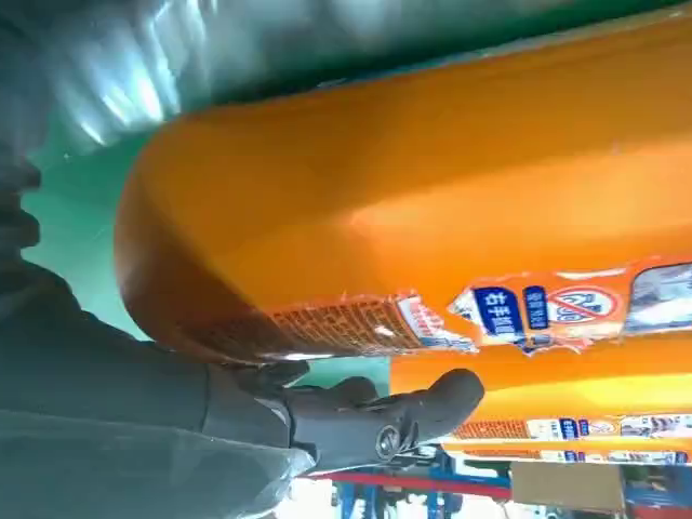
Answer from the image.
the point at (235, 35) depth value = 11.5 cm
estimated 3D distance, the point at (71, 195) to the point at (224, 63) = 12.2 cm
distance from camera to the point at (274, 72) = 12.5 cm
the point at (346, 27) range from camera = 10.9 cm
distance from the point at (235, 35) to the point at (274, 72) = 1.4 cm
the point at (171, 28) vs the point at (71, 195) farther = the point at (71, 195)
